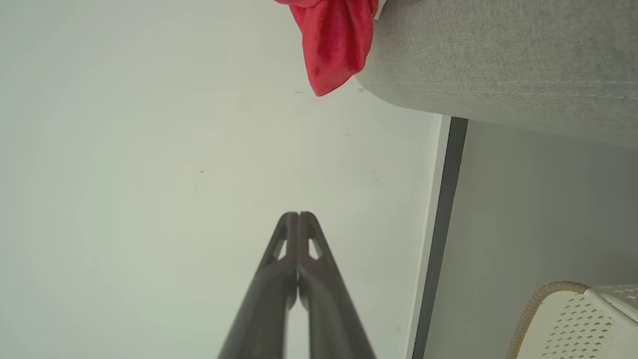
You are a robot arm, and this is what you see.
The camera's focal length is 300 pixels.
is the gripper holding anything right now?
no, its fingers are closed with nothing between them.
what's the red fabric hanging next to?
the grey upholstered piece
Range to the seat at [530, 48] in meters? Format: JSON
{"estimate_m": 0.157}
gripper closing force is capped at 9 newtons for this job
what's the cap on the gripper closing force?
9 newtons
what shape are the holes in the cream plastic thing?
small elongated ovals
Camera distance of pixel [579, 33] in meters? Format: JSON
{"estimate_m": 0.129}
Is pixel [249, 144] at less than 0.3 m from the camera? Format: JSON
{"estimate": false}
